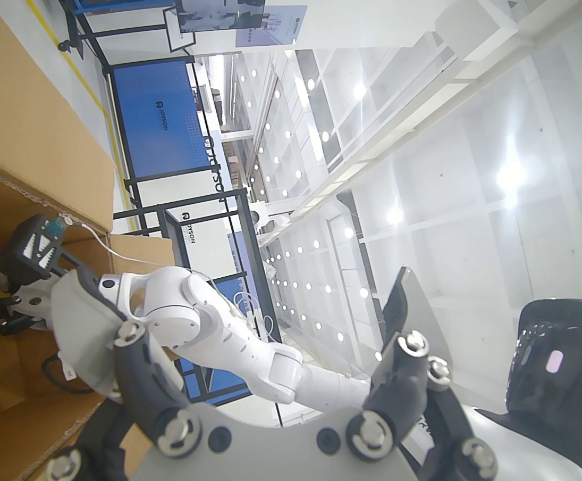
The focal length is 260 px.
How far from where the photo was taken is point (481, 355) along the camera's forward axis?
12.765 ft

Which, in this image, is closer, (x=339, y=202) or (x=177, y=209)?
(x=177, y=209)

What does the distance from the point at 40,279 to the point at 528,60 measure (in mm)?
4578

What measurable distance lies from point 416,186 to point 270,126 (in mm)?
3428

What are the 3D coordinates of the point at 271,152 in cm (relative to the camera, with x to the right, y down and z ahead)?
(-46.4, -209.2, 623.9)

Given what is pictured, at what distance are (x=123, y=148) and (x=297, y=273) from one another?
4.83m

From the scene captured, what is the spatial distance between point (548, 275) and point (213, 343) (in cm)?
436.1

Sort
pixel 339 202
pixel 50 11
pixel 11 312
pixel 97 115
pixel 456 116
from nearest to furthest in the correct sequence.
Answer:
pixel 11 312 → pixel 50 11 → pixel 97 115 → pixel 456 116 → pixel 339 202

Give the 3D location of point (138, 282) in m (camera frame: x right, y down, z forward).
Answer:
(-0.211, 0.058, 0.334)

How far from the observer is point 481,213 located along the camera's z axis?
375.0 cm

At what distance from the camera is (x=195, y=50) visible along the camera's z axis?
118.93 inches

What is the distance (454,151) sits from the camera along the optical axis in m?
3.95

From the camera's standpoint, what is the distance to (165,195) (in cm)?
311.0

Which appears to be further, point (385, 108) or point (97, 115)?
point (385, 108)

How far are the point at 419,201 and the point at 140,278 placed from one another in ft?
15.80

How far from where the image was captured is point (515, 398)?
0.41 meters

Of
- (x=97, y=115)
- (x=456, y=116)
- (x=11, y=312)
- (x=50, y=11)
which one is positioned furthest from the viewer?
(x=456, y=116)

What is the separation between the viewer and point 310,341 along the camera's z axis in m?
6.62

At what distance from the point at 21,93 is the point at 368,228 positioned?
5359mm

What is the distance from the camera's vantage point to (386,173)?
488.0cm

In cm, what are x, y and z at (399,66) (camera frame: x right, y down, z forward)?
(164.3, -262.8, 401.3)

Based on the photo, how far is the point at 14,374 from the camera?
0.29 metres

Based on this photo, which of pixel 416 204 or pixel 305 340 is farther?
pixel 305 340
